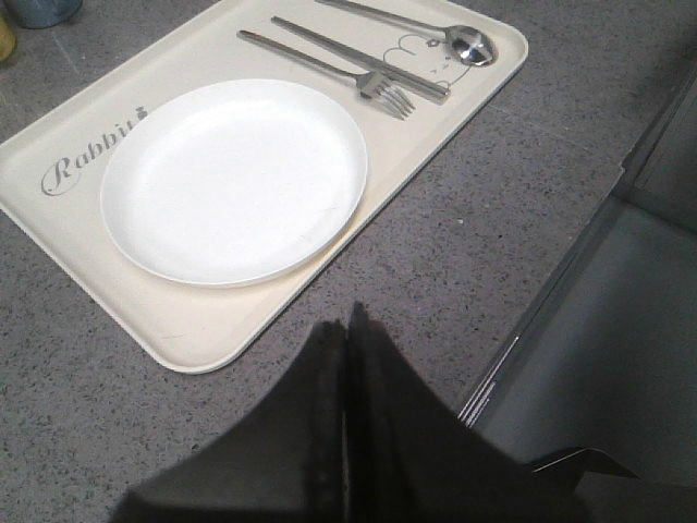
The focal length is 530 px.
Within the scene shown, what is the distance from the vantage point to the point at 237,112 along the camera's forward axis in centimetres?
42.4

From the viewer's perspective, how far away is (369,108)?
1.383 feet

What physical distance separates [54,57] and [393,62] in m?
0.31

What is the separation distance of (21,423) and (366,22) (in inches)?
15.78

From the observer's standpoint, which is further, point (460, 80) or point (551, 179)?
point (460, 80)

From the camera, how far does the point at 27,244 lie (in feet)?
1.23

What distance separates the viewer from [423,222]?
14.10 inches

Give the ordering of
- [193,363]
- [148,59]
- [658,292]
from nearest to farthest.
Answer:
[193,363] → [148,59] → [658,292]

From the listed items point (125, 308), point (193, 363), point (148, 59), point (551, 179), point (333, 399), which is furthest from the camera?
point (148, 59)

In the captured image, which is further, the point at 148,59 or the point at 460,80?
the point at 148,59

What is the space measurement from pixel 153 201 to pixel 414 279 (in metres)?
0.19

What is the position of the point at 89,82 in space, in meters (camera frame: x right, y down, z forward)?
(-0.226, -0.135, 0.469)

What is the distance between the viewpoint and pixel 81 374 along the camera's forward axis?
31.8cm

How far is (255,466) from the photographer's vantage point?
6.3 centimetres

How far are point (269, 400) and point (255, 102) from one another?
37.1 centimetres

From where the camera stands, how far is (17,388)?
0.32 meters

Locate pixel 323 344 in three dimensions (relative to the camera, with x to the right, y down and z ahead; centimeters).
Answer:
(-0.5, 2.2, 10.8)

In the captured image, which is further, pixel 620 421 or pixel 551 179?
pixel 620 421

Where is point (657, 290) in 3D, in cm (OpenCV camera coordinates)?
(62.6, 10.8, 109.6)

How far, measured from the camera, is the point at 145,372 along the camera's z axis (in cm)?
31.5

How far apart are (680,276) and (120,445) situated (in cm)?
114.3

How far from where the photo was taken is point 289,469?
63 mm

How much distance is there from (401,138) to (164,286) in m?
0.20
